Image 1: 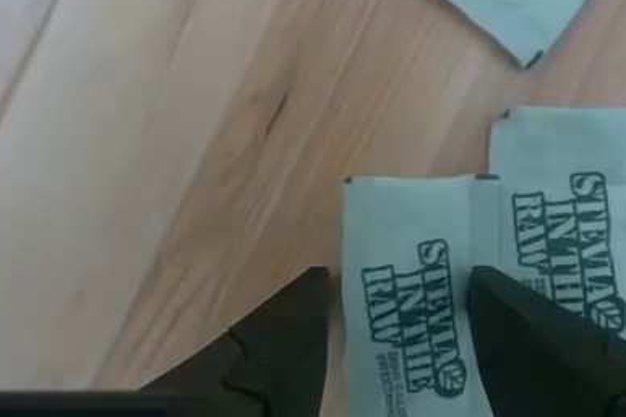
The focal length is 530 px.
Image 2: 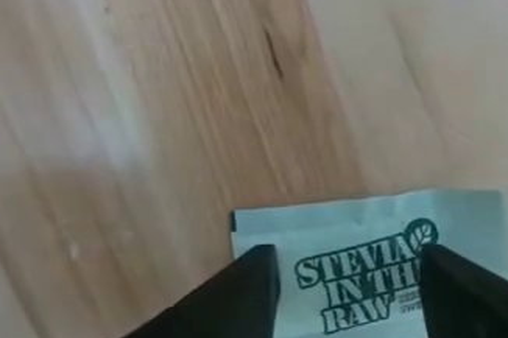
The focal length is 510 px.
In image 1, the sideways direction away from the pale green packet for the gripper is left.
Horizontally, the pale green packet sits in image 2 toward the right.
